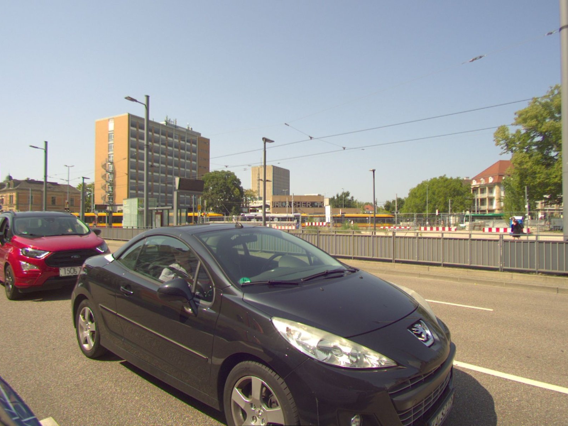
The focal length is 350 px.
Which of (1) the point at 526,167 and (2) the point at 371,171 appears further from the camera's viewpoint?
(1) the point at 526,167

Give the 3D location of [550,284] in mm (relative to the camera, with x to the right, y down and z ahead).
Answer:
(6035, 1573, 8097)

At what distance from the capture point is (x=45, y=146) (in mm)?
34520

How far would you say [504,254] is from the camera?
890 centimetres

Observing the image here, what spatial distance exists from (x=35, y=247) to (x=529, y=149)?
6379cm

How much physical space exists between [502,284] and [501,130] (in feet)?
186

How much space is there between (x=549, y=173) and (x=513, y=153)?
625 centimetres

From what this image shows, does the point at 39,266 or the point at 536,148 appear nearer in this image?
the point at 39,266

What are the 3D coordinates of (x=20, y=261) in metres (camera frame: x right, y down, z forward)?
(-4.55, 0.82, 6.07)

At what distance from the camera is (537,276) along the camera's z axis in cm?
842

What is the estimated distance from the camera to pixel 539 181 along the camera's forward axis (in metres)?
48.8

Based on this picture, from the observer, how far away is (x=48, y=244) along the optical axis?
6365 millimetres

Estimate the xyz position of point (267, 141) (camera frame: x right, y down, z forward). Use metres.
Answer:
(-0.68, -2.92, 14.85)

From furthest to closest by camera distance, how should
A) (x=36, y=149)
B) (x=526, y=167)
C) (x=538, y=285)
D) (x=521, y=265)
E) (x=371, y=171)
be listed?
(x=526, y=167) → (x=36, y=149) → (x=371, y=171) → (x=521, y=265) → (x=538, y=285)

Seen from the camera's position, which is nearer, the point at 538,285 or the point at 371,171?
the point at 538,285

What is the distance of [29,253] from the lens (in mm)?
6252

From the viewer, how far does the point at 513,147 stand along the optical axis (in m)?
54.3

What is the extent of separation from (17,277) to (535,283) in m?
10.6

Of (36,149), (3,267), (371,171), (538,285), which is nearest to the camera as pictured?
(3,267)

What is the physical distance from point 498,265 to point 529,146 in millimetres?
57731

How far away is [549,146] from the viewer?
52.3 meters

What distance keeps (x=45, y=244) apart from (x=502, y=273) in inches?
398

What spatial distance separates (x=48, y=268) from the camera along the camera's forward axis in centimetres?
618
